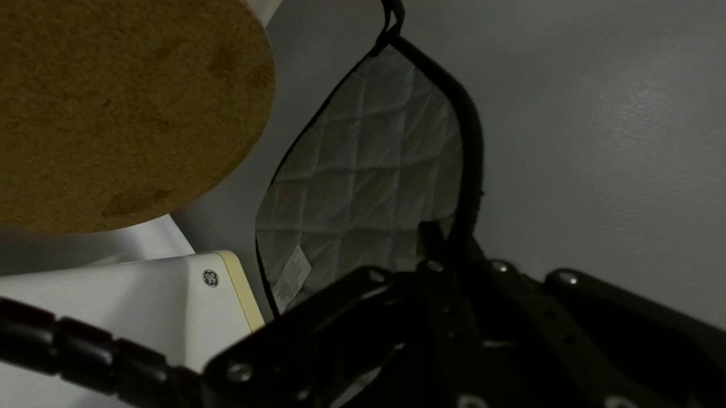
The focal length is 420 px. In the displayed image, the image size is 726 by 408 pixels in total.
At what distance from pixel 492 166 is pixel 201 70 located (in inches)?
8.64

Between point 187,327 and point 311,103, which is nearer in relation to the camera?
point 187,327

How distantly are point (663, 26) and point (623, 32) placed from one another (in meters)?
0.022

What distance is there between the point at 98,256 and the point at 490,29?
1.263ft

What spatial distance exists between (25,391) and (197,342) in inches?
4.64

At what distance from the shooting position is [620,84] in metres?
0.283

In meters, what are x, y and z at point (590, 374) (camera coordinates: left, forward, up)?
(-0.041, 0.075, -0.031)

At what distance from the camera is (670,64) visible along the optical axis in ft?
0.884

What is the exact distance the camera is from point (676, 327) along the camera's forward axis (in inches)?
3.91

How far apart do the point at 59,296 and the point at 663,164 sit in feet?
1.308

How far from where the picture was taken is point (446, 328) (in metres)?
0.092

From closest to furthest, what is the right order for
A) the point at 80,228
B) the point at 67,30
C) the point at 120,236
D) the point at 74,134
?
the point at 67,30, the point at 74,134, the point at 80,228, the point at 120,236

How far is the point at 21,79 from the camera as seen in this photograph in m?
0.185

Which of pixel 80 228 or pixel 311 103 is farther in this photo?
pixel 311 103

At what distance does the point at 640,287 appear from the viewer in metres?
0.273

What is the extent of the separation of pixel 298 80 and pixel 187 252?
0.708 ft

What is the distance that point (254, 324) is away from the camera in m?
0.392

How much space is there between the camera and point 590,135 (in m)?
0.292

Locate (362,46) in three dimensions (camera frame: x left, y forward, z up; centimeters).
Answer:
(0.2, 37.4, 14.4)

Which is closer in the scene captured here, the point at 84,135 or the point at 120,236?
the point at 84,135

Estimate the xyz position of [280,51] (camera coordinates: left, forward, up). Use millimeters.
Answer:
(84, 415, 154)

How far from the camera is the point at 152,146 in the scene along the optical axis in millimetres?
257

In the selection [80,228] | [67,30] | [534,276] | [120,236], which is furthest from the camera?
[120,236]
